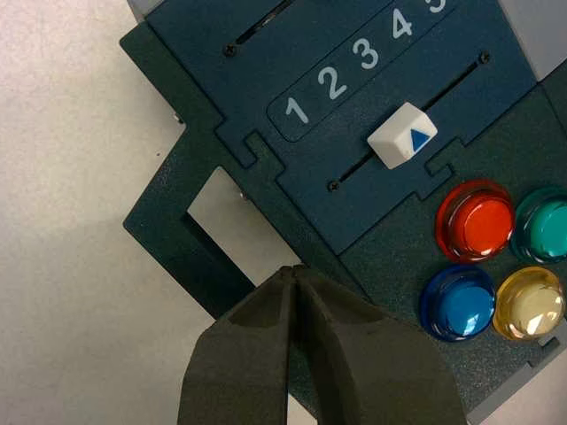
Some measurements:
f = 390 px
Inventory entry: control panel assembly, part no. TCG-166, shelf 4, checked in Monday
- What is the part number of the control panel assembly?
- TCG-166
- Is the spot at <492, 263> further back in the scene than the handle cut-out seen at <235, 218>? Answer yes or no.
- No.
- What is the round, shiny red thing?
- a push button
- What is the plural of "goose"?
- geese
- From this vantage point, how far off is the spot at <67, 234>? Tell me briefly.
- Around 20.0 cm.
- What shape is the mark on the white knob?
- a triangle
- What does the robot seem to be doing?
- working with a task board
